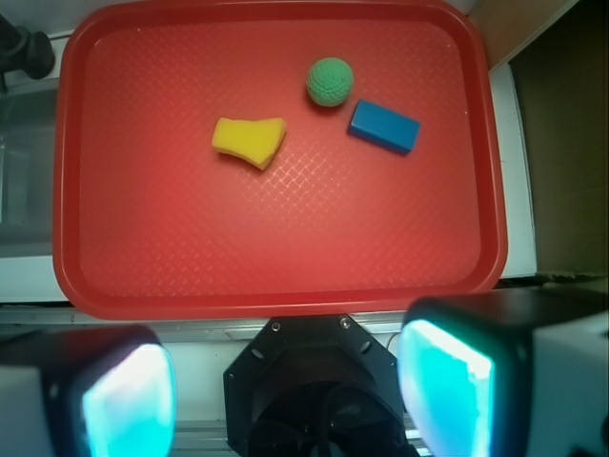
<question>what is distance between the red tray near (277, 239) and the green ball near (331, 80)
Measure in centimetres.</question>
<answer>14.7 cm.</answer>
<question>How far away does the green ball near (331, 80) sit from the point where this was shot? Measure in centimetres.</question>
<answer>26.6 cm.</answer>
<question>The red tray near (277, 239): less than 20 cm from camera? Reply YES or NO.</question>
<answer>NO.</answer>
<question>How far do you reckon the yellow sponge near (249, 140) is from point (222, 81)? Measure in centimetres.</question>
<answer>8.3 cm.</answer>
<question>how far point (159, 49) from point (386, 261)
Measure in centimetres.</question>
<answer>30.7 cm.</answer>
<question>How far are point (144, 259) and the blue rectangular block near (383, 127) from each other? Measure in centimetres.</question>
<answer>25.3 cm.</answer>
